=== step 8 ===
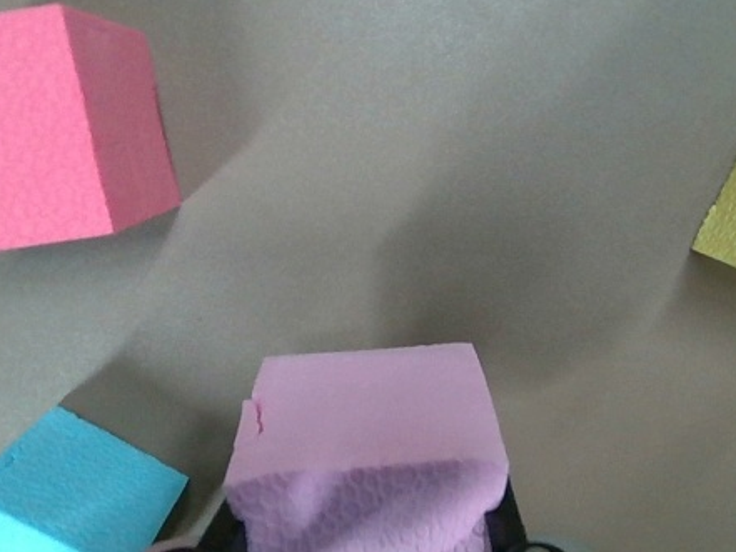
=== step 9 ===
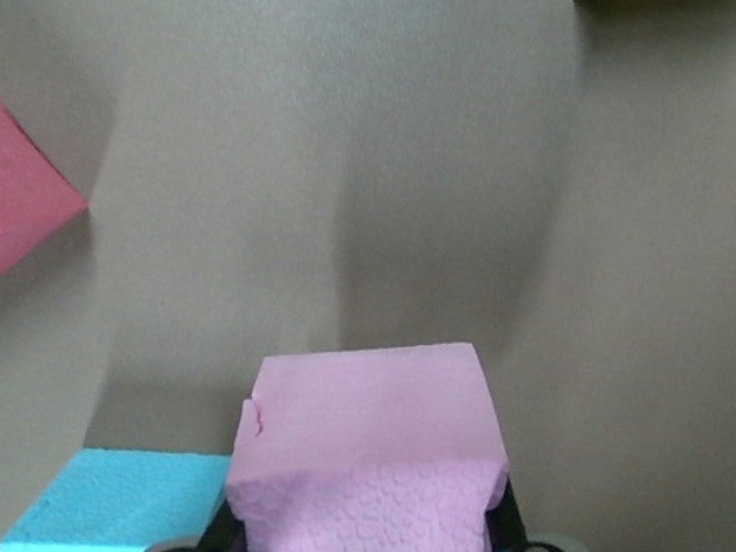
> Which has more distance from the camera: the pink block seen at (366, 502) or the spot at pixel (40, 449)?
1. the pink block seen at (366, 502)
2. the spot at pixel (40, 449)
2. the spot at pixel (40, 449)
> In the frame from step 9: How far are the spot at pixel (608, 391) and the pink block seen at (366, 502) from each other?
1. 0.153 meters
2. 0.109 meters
1. 0.153 meters
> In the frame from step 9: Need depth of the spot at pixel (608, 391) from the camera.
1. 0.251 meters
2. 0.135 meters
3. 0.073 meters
1. 0.251 meters
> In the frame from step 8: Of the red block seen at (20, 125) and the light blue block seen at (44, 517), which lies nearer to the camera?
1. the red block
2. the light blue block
1. the red block
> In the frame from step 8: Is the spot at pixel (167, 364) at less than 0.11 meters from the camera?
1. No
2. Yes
1. No
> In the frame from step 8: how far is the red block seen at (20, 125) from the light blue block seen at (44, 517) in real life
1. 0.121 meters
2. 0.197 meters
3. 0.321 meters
1. 0.121 meters
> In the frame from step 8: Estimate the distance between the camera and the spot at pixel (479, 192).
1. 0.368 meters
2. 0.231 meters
2. 0.231 meters
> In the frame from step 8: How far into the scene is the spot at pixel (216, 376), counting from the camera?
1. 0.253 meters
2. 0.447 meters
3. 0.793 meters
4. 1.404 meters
1. 0.253 meters
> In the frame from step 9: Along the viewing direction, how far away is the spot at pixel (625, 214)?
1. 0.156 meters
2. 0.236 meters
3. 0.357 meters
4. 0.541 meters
2. 0.236 meters
